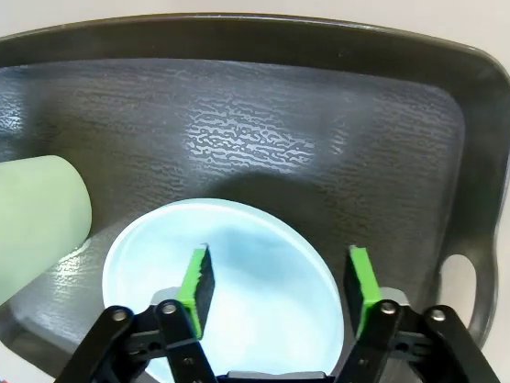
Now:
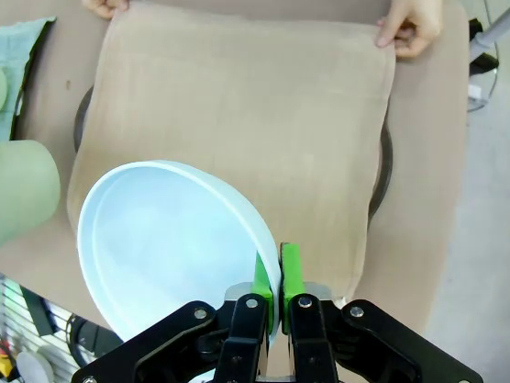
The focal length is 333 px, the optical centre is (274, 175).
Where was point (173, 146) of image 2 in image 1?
[72, 259]
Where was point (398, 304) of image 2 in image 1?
out of view
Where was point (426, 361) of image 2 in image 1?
on the gripper
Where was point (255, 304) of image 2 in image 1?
on the gripper
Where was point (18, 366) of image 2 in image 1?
out of view
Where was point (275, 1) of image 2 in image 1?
out of view
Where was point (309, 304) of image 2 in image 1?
on the gripper
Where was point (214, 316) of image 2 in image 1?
on the gripper
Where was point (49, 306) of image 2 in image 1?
hidden
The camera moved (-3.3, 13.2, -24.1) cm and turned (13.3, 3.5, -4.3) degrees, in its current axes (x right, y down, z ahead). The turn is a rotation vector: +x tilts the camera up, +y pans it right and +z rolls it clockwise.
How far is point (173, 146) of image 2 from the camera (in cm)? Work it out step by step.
Same point in image 1: (72, 259)
Lens distortion: too large to triangulate
Depth by eye ~ 41.9 cm
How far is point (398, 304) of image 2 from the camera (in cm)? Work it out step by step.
Same point in image 1: out of view, so can't triangulate
Depth by eye ~ 38.7 cm
